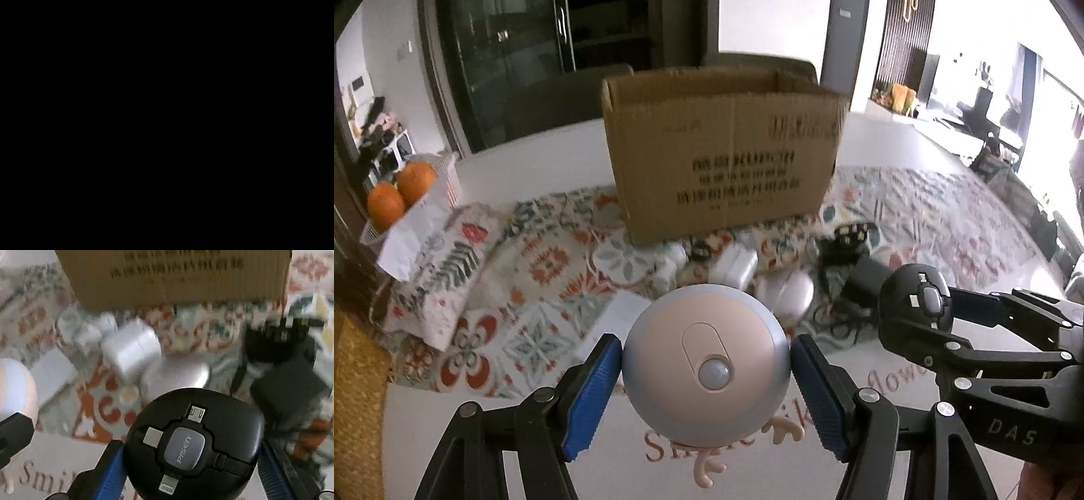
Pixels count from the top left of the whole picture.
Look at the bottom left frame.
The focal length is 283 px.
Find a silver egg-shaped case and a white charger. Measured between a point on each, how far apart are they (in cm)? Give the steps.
Silver egg-shaped case: at (176, 375), depth ≈ 22.1 cm
White charger: at (130, 350), depth ≈ 22.6 cm
Difference in the image plane ≈ 4.3 cm
Depth difference = 22.6 − 22.1 = 0.5 cm
Total distance = √(difference in the image plane² + depth difference²) = √(4.3² + 0.5²) = 4.3 cm
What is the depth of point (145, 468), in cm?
10.3
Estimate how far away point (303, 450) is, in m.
0.20
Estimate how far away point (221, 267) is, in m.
0.26
